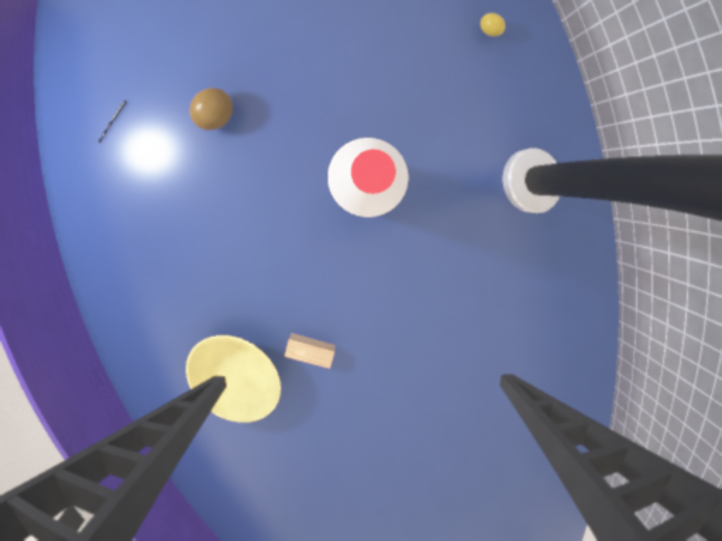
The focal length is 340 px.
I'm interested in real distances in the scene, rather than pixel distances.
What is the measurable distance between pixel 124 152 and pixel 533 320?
2.200 ft

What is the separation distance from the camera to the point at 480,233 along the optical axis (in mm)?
447

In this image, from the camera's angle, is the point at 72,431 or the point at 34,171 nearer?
the point at 72,431

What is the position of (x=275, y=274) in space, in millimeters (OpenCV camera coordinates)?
(-115, 5, 451)

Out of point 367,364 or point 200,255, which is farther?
point 367,364

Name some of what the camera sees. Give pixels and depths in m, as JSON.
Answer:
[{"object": "ball", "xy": [210, 109], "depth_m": 0.352}, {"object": "block", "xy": [310, 350], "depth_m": 0.452}, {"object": "bottle", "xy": [368, 176], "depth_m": 0.218}, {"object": "bowl", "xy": [241, 374], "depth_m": 0.478}]

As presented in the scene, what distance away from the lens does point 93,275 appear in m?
0.443

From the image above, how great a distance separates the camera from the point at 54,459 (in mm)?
1362

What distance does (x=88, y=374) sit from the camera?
43.3 cm

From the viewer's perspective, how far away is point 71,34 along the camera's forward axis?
0.348 metres

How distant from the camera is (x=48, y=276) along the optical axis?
39.5 cm

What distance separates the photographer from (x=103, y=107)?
0.387 meters

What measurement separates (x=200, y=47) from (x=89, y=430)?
615 millimetres

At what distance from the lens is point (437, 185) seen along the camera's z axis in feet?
1.418

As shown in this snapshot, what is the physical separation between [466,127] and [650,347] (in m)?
0.600

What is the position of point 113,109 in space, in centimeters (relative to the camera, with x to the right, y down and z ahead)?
(-38.0, -24.8, 38.9)

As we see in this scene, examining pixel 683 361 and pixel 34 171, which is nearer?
pixel 34 171

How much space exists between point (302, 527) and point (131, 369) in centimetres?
46.2
